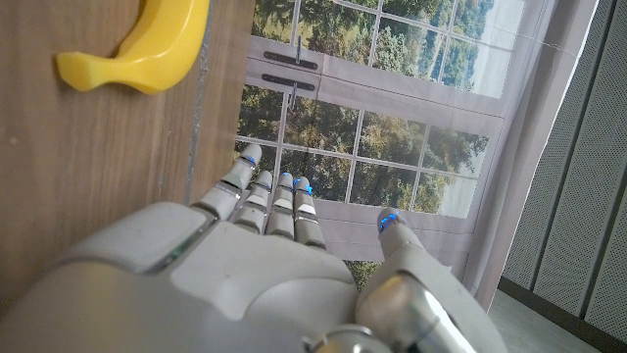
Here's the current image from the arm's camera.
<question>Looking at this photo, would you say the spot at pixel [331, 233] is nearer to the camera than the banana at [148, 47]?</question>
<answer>no</answer>
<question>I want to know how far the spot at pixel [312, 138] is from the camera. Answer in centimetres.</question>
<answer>About 54.9 cm.</answer>
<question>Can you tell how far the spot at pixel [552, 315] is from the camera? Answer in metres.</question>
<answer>Its depth is about 1.051 m.</answer>
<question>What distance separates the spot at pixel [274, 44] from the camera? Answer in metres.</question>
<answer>Roughly 0.502 m.</answer>
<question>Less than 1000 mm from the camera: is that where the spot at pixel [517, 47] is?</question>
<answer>yes</answer>
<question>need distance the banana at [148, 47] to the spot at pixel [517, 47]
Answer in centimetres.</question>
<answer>Straight line: 84.1 cm.</answer>
